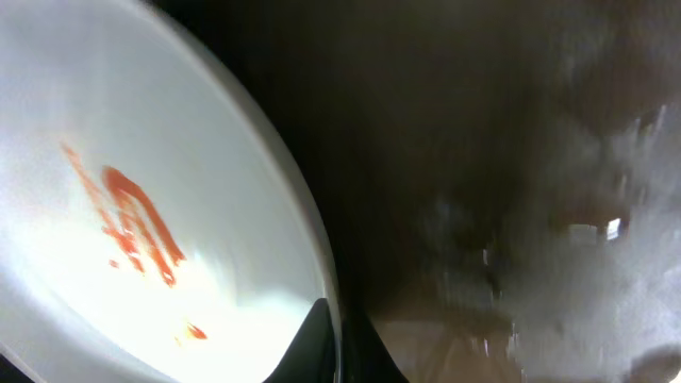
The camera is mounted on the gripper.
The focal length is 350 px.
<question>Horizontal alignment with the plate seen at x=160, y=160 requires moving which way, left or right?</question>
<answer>left</answer>
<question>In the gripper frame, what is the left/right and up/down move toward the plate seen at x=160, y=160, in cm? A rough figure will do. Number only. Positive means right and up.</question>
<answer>-6, 3</answer>
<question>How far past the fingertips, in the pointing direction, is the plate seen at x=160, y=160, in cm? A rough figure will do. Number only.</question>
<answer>3</answer>
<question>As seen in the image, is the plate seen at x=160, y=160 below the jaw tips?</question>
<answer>no</answer>
